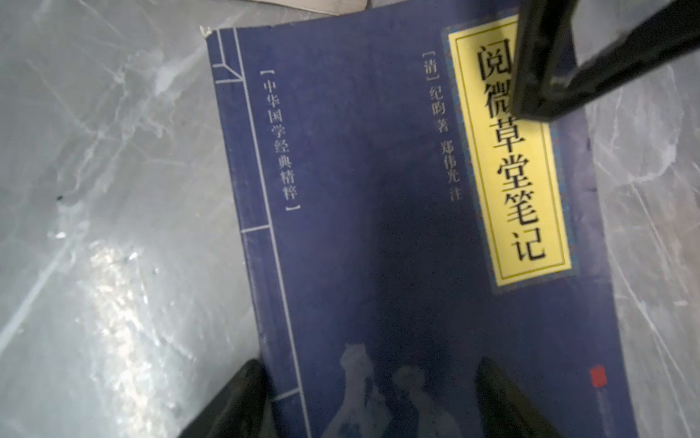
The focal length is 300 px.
Distance from camera: which is greater, pixel column 170, row 317 or pixel column 686, row 125? pixel column 686, row 125
Check whether the distance from the camera to pixel column 244, row 386 exceeds 0.04 m. Yes.
Measure how far pixel column 686, row 125 and pixel column 170, row 317 are from each other. Use meters. 0.294
Could you tell me how far apart pixel column 302, row 123 and pixel column 244, row 386 really are in meters? 0.074
Depth to pixel column 84, row 1, please. Use meters. 0.100
Taking depth into account, what's the distance between pixel column 84, row 1 and pixel column 508, row 140 in meters? 0.150
